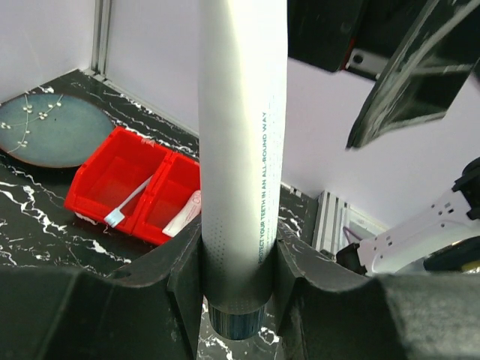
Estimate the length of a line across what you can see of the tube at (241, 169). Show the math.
True size: about 2.6 cm
Opposite edges: (201, 169), (280, 170)
Size in pixels = sqrt((280 - 201)^2 + (170 - 169)^2) = 79 px
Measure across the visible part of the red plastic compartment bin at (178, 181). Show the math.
True size: about 18.2 cm
Opposite edges: (144, 238), (190, 159)
Size in pixels = sqrt((190 - 144)^2 + (238 - 159)^2) = 91 px
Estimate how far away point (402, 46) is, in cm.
10.4
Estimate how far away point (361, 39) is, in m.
0.170
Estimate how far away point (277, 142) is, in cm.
9.1
